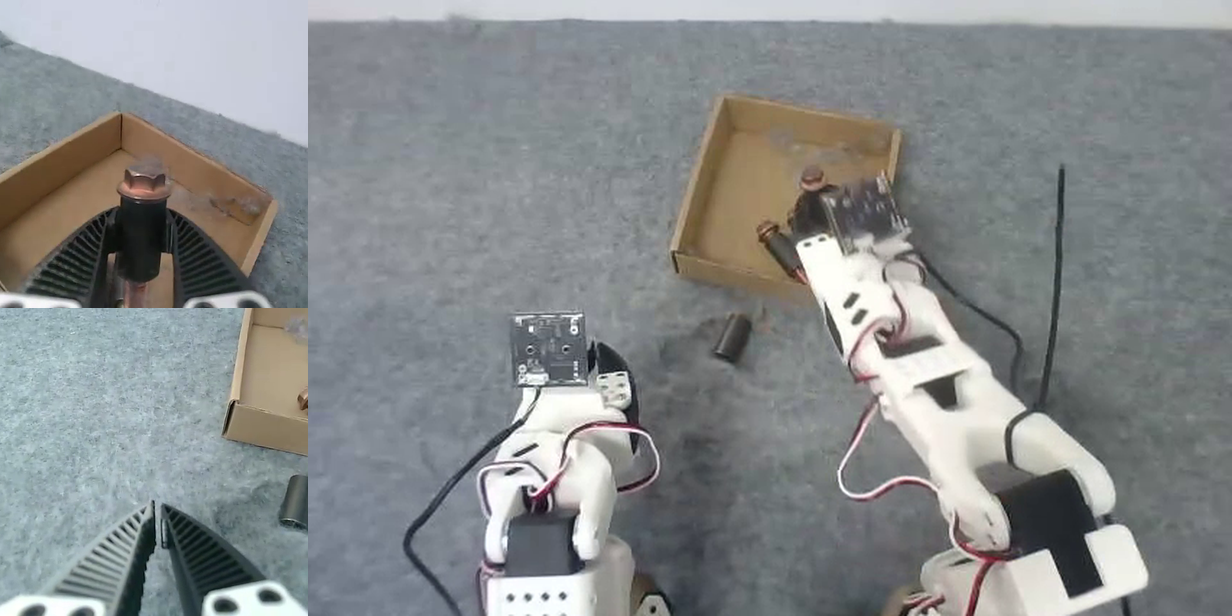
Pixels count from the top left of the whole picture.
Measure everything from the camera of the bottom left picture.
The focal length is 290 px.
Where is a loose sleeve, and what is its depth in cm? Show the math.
Location: (297, 502)
Edges: (292, 528), (303, 475)
Size in the image = √((303 − 292)² + (528 − 475)²) = 54 px
Physical size ≈ 3.3 cm
Distance = focal length × physical size / size in the image = 290 × 3.3 / 54 = 17.7 cm
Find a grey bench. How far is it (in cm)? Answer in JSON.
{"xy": [79, 404], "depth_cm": 22.5}
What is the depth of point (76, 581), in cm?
8.3
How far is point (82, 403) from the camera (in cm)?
22.6
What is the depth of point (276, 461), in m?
0.20
